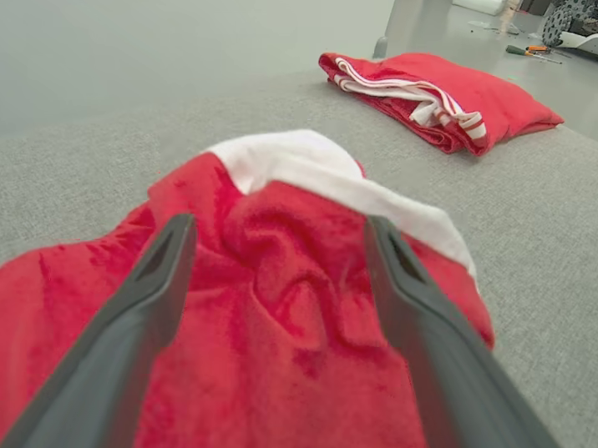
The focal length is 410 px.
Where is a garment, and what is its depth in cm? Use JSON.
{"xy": [458, 106], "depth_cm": 33.0}
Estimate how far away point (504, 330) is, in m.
0.202
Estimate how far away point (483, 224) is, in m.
0.267
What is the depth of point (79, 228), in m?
0.215
